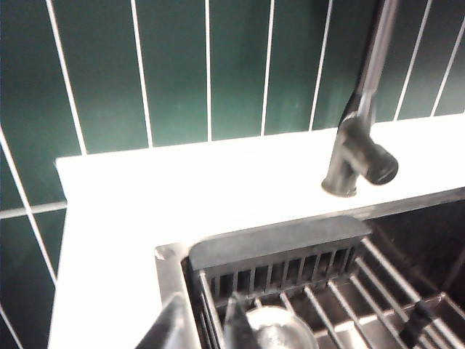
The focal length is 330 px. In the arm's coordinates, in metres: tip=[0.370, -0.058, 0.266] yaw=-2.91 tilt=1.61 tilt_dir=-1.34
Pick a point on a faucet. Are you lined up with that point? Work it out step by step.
Faucet: at (360, 145)
Going straight down, the gripper lands: below the picture
Offset right in the picture ≈ 0.147 m
Offset up in the picture ≈ 0.289 m
Picture right, in the arm's axes = (cos(yaw), sin(yaw)) = (cos(-2.91), sin(-2.91)) = (-0.973, -0.230)
Picture up, in the arm's axes = (-sin(yaw), cos(yaw)) = (0.230, -0.973)
Move = offset right * picture right + offset up * picture up = 0.147 * (-0.973, -0.230) + 0.289 * (0.230, -0.973) = (-0.077, -0.315) m
Goal = tip + move = (0.370, -0.058) + (-0.077, -0.315) = (0.293, -0.373) m
Length of the move = sqrt((-0.077)^2 + (-0.315)^2) = 0.324 m
Lined up (within 0.02 m)? 0.324 >= 0.02, so no
